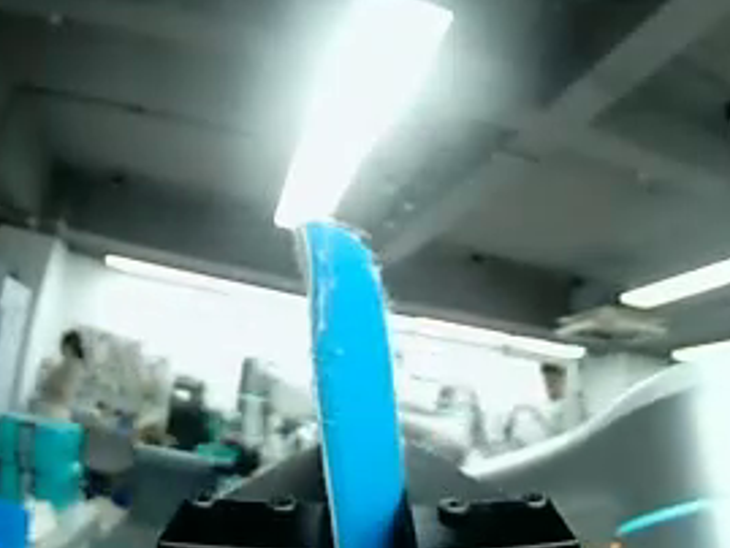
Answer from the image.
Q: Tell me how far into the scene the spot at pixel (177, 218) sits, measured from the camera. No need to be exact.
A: The spot at pixel (177, 218) lies at roughly 4.4 m from the camera.
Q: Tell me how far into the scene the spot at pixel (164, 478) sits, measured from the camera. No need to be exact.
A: The spot at pixel (164, 478) lies at roughly 2.0 m from the camera.
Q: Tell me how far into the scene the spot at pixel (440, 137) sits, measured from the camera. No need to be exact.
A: The spot at pixel (440, 137) lies at roughly 3.1 m from the camera.
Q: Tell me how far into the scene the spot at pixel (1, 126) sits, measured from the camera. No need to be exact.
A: The spot at pixel (1, 126) lies at roughly 3.2 m from the camera.
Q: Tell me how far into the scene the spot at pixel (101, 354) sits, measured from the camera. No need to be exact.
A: The spot at pixel (101, 354) lies at roughly 4.4 m from the camera.
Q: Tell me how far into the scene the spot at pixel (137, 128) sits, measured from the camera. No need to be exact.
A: The spot at pixel (137, 128) lies at roughly 3.4 m from the camera.
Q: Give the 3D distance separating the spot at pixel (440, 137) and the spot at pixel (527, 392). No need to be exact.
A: distance from the spot at pixel (440, 137) to the spot at pixel (527, 392) is roughly 2.5 m
